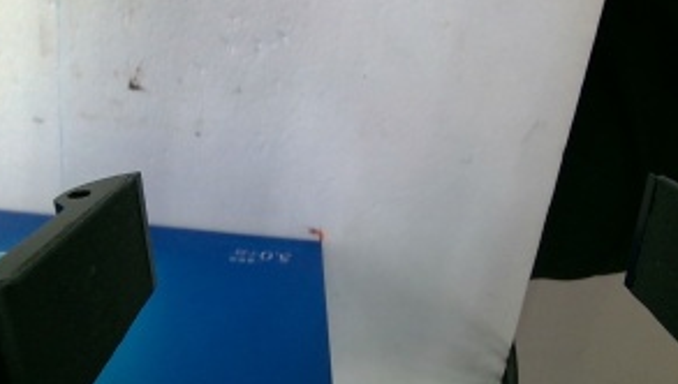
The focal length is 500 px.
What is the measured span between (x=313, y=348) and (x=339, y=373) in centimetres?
15.1

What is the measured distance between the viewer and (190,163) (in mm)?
294

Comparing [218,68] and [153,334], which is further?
[218,68]

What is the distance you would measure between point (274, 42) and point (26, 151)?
154 millimetres

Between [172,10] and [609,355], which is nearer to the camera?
[172,10]

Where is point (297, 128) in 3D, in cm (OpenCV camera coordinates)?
(-2.4, -3.7, 29.2)

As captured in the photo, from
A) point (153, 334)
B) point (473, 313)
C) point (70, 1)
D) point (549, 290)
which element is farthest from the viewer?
point (549, 290)

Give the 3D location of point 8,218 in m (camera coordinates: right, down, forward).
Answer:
(-0.186, 0.015, 0.283)

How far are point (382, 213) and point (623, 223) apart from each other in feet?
0.70

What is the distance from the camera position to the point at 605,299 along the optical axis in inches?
43.12

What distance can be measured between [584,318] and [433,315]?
3.038 ft

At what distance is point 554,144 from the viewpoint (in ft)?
1.00

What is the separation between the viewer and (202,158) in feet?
0.96

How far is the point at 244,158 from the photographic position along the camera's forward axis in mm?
295

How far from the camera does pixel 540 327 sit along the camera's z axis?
1.10 meters

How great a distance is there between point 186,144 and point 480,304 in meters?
0.21

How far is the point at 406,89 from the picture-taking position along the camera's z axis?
11.38 inches

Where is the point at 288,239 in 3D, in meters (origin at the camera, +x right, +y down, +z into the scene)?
(-0.031, 0.029, 0.310)

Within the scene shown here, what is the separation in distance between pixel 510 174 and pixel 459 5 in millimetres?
106

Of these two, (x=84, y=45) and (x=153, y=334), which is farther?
(x=84, y=45)

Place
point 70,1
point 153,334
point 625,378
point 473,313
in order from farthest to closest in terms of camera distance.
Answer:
point 625,378, point 473,313, point 70,1, point 153,334

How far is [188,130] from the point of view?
0.945 feet

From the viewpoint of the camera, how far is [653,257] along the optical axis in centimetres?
9.2
